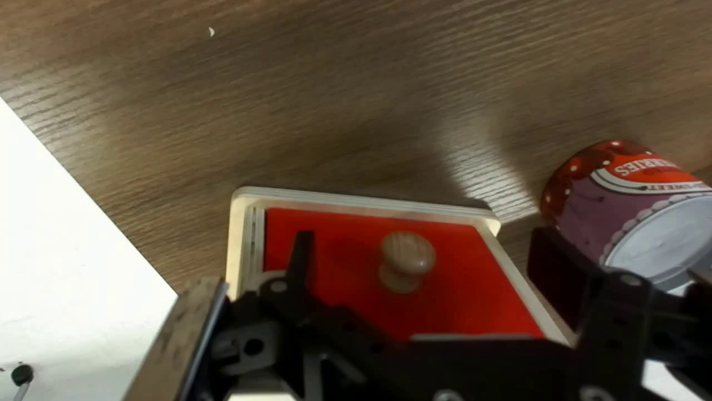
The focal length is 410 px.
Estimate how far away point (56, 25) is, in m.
0.16
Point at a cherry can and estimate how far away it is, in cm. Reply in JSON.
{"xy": [623, 194], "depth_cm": 17.7}
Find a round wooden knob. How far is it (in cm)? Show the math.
Location: (407, 257)
Opposite edges: (404, 293), (410, 232)
Size in the image = sqrt((410 - 404)^2 + (293 - 232)^2) = 61 px
Real size ≈ 2.6 cm
Distance from the camera = focal length * real size / size in the image = 410 * 2.6 / 61 = 17.5 cm
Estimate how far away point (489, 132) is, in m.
0.20
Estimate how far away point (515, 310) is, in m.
0.17
